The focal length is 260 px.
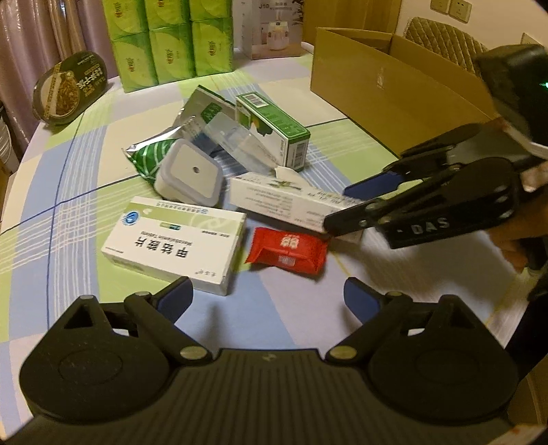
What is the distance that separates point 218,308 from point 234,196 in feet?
0.32

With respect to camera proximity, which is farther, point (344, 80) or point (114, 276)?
point (344, 80)

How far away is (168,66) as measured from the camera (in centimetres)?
42.8

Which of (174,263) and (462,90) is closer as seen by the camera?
(174,263)

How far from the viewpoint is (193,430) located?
0.115ft

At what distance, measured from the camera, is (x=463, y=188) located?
0.11 metres

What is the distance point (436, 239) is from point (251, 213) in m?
0.18

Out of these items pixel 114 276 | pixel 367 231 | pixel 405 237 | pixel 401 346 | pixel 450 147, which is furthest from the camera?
pixel 367 231

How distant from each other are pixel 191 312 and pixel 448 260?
25.7 centimetres

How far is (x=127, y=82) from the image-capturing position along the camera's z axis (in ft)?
1.38

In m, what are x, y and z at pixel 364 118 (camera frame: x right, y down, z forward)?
(0.143, -0.150, 0.347)

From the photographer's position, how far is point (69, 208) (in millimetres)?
251

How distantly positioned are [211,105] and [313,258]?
0.804 feet

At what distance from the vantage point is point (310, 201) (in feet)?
0.66

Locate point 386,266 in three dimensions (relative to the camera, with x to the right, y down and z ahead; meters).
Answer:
(0.109, 0.046, 0.219)

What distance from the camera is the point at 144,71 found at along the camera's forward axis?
1.367 ft

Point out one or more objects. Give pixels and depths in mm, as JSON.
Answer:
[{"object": "green carton", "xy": [274, 130], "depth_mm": 256}, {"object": "dark noodle bowl", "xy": [71, 89], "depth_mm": 354}, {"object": "silver pouch", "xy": [205, 109], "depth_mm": 298}, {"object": "checked tablecloth", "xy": [69, 191], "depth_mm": 268}, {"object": "white medicine box", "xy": [174, 246], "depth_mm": 199}, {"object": "red packet", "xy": [287, 251], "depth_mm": 201}]

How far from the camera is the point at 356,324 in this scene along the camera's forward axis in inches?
7.33
